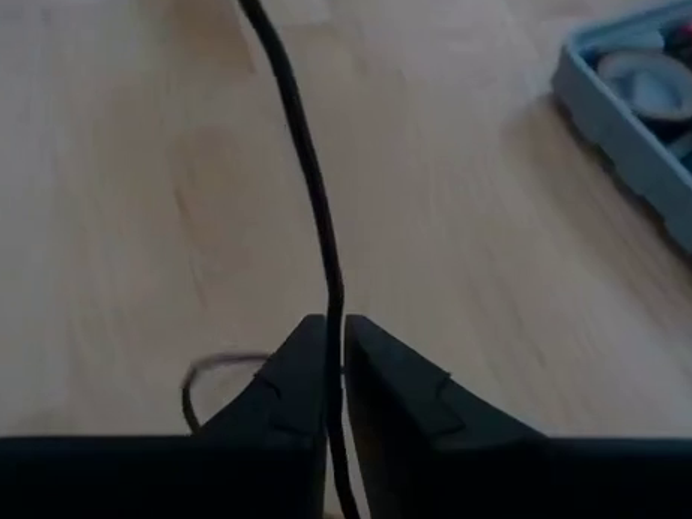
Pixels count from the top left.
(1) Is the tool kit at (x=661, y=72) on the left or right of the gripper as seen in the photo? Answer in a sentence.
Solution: To reach the tool kit at (x=661, y=72), the hand has to go right.
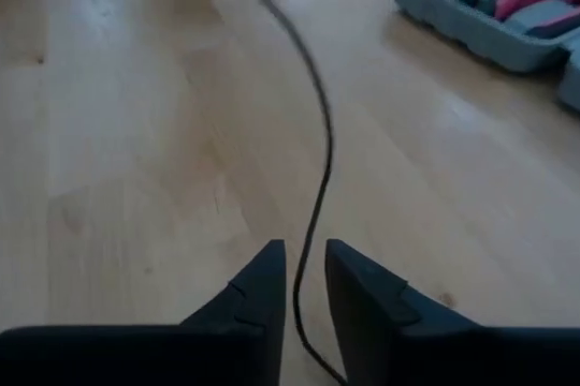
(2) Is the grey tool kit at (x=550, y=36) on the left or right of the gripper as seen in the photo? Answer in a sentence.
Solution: To reach the grey tool kit at (x=550, y=36), the hand has to go right.
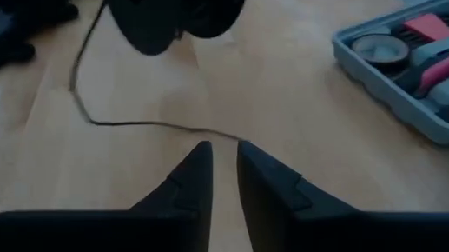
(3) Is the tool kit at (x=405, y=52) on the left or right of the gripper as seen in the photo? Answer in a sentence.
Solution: To reach the tool kit at (x=405, y=52), the hand has to go right.
